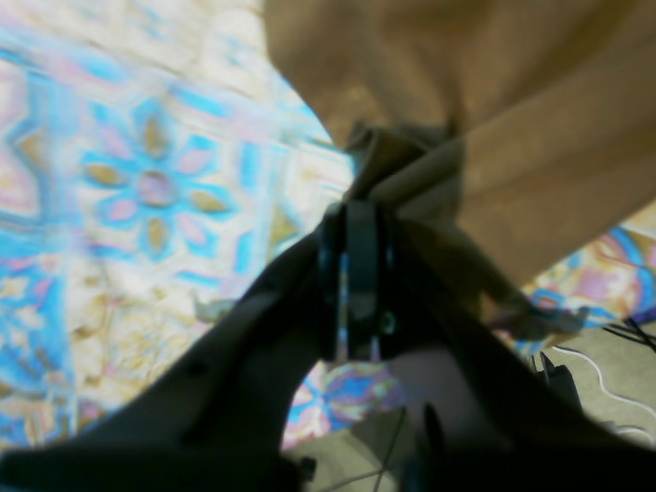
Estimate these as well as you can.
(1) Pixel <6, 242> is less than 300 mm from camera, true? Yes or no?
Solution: yes
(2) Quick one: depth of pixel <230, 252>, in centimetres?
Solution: 17.7 cm
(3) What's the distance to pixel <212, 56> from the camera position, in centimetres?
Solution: 14.7 cm
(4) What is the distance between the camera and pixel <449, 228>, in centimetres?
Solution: 14.9 cm
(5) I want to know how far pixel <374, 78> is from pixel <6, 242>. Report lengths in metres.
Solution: 0.190 m
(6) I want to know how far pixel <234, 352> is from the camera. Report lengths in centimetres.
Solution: 6.3 cm
